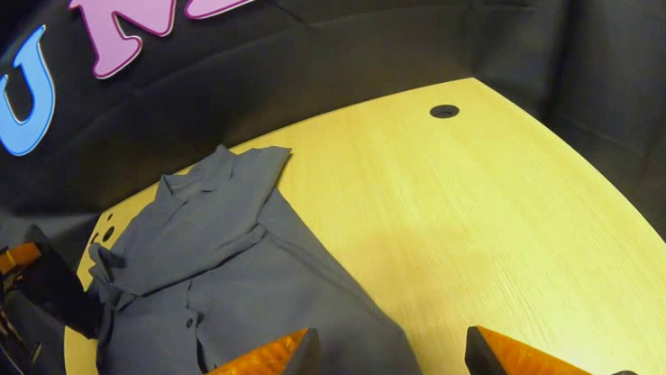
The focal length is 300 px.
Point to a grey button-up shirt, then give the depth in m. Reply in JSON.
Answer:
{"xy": [230, 278], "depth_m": 0.350}

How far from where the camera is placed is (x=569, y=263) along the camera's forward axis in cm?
21.7

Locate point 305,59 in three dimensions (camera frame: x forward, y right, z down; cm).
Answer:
(49.1, -5.9, -26.7)

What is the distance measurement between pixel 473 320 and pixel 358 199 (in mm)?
232

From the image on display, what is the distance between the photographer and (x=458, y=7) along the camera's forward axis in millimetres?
419

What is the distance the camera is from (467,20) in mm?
445

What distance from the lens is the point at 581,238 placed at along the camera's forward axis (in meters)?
0.230

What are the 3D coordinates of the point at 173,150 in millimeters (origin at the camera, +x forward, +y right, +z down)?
(593, -370, -101)

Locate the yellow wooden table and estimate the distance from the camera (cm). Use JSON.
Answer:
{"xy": [509, 241], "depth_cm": 26.7}

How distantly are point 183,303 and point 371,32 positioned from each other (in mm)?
580

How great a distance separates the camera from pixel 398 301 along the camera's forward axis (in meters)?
0.262

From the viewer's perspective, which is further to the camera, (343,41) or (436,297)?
(343,41)

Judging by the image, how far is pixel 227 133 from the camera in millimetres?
601

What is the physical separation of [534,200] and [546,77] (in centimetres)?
44.5

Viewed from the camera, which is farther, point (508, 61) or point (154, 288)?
point (508, 61)

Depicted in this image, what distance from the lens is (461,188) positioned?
0.347m

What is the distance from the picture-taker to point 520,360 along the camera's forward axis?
81mm

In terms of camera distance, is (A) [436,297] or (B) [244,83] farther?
(B) [244,83]

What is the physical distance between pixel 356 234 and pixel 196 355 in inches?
9.94
